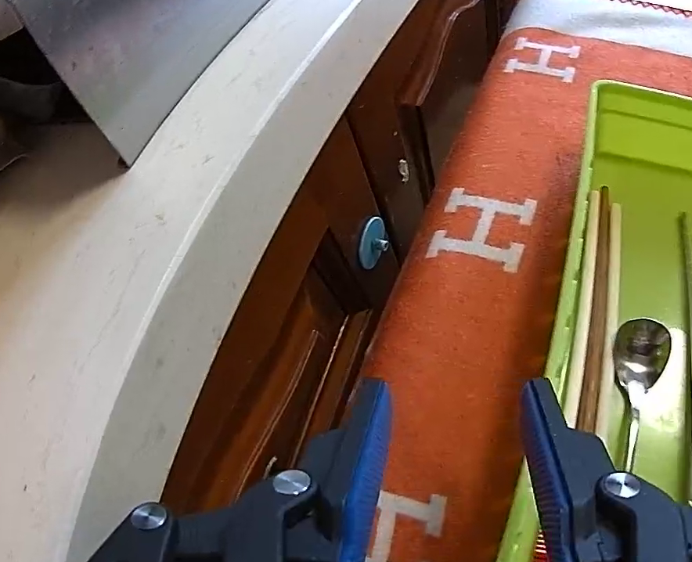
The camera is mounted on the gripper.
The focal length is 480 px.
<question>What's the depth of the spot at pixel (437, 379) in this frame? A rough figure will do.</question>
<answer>20 centimetres</answer>
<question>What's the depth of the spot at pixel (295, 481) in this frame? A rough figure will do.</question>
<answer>8 centimetres</answer>
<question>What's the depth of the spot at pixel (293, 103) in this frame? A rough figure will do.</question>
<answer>18 centimetres</answer>
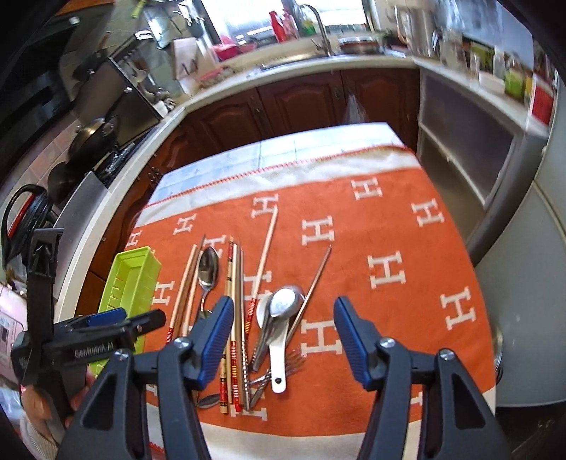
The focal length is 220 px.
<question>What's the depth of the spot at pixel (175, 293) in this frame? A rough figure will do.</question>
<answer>32 centimetres</answer>
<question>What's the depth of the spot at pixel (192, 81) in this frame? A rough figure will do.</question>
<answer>91 centimetres</answer>
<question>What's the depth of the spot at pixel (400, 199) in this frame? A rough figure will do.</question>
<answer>30 centimetres</answer>
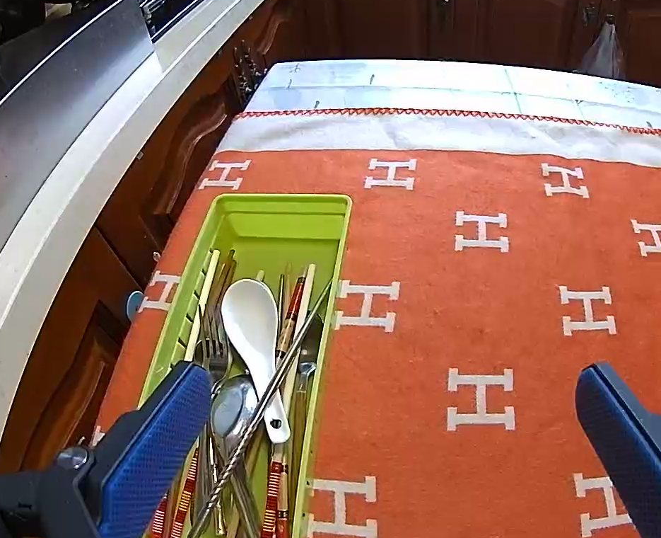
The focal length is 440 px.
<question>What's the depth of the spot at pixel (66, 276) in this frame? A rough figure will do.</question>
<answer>34 centimetres</answer>
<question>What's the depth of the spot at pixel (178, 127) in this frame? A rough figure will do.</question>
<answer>50 centimetres</answer>
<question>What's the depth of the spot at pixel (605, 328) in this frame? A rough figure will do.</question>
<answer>28 centimetres</answer>
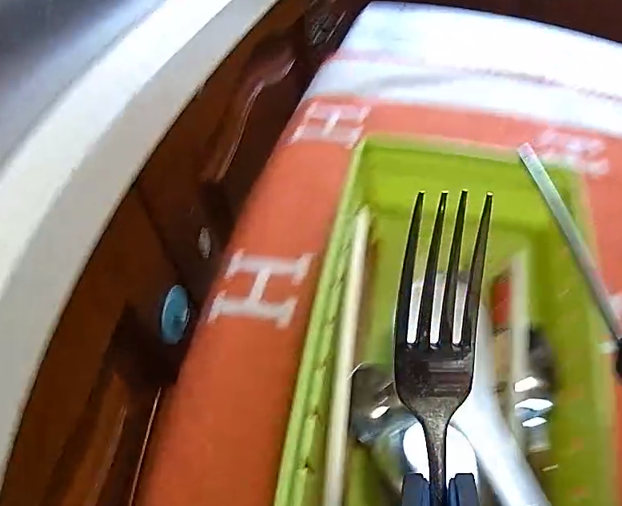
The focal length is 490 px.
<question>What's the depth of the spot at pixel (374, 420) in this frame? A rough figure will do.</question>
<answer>19 centimetres</answer>
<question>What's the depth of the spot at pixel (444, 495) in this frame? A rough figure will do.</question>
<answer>10 centimetres</answer>
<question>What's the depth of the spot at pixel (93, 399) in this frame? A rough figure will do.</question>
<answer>25 centimetres</answer>
